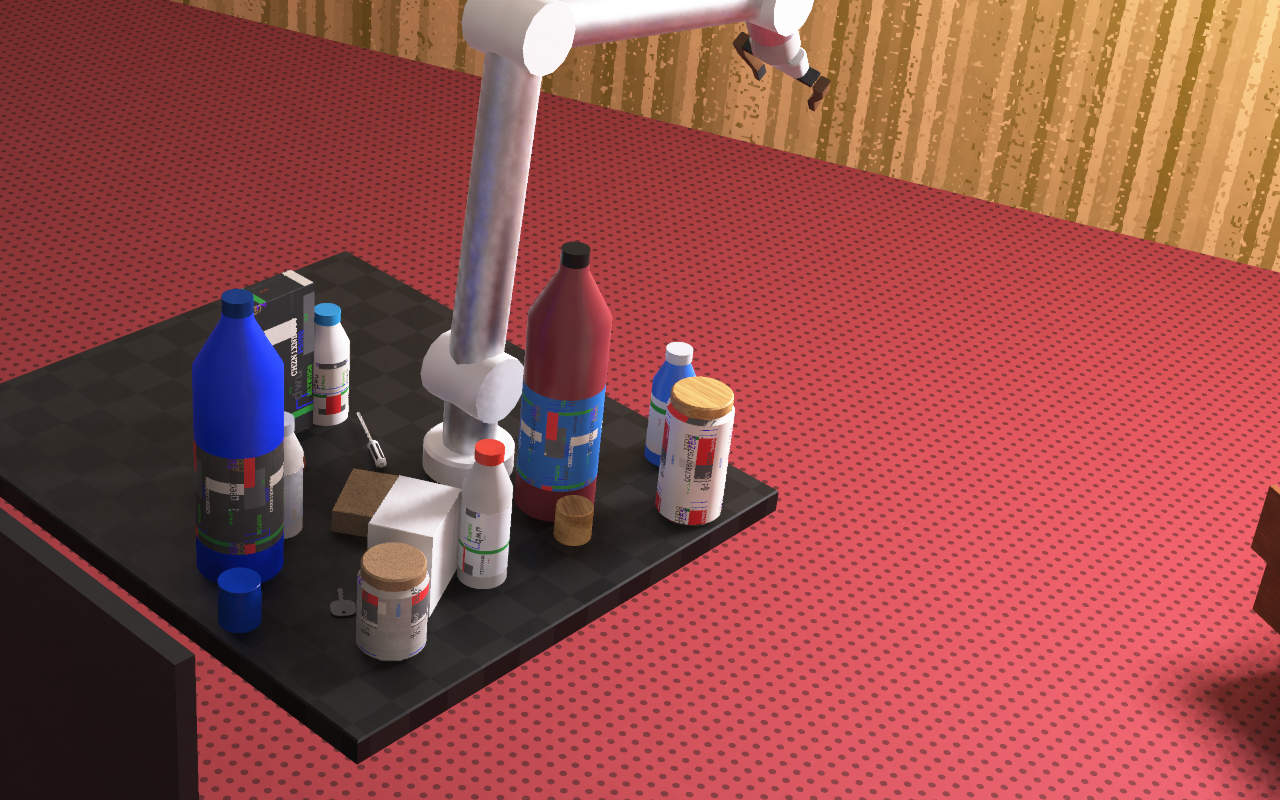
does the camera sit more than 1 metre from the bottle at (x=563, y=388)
Yes.
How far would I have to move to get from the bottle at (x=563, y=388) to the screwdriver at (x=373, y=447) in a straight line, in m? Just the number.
0.28
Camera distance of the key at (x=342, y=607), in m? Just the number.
2.05
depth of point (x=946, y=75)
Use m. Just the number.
4.76
